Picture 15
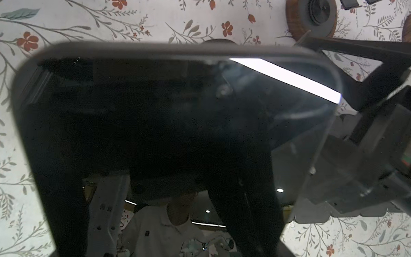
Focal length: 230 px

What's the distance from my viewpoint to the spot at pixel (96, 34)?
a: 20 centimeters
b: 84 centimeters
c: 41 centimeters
a
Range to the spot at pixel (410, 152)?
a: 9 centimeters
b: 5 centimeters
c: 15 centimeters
c
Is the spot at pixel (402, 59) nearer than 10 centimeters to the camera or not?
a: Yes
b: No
b
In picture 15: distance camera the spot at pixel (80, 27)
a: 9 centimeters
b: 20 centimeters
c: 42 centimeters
b
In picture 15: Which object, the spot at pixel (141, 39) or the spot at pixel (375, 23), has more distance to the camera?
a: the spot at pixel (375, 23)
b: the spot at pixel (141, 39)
a
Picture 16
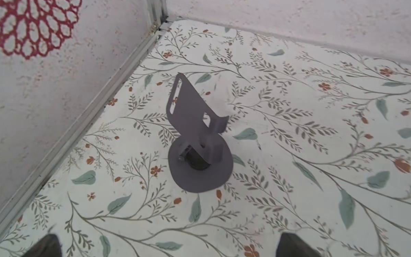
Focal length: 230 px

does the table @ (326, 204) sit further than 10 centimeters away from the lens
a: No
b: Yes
b
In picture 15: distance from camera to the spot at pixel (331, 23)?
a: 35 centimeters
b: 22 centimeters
a
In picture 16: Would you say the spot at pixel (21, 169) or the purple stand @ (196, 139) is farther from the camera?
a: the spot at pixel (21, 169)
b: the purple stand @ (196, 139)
a
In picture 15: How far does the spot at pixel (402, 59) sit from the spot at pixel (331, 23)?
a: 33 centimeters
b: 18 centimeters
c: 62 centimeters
b
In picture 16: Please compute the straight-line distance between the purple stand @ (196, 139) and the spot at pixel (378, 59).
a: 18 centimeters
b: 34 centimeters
b
